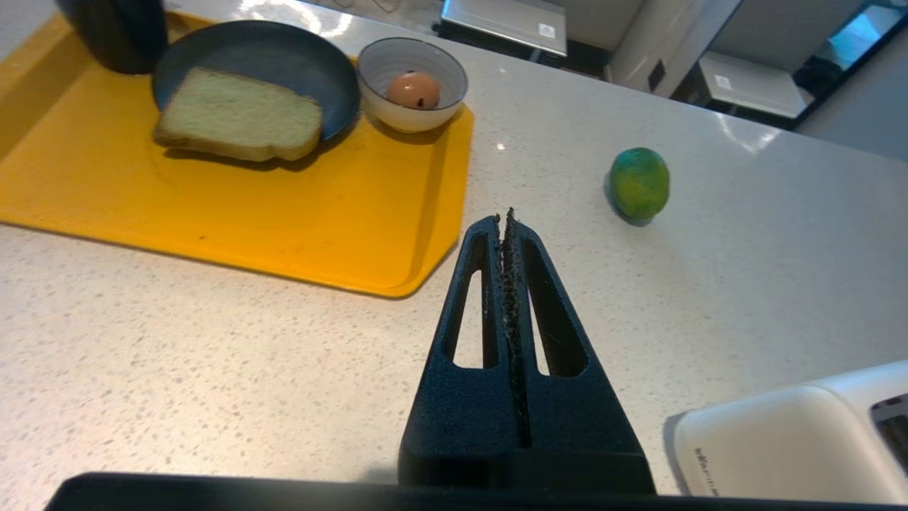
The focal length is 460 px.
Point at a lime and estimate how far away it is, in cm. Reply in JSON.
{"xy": [640, 183], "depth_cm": 47.4}
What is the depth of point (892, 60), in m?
0.776
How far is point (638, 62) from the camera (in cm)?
178.8
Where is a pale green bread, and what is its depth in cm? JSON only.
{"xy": [240, 114], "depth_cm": 42.4}
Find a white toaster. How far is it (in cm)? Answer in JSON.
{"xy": [795, 441], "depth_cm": 27.2}
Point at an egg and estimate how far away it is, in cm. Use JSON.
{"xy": [413, 89], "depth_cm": 48.3}
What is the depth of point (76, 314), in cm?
33.3
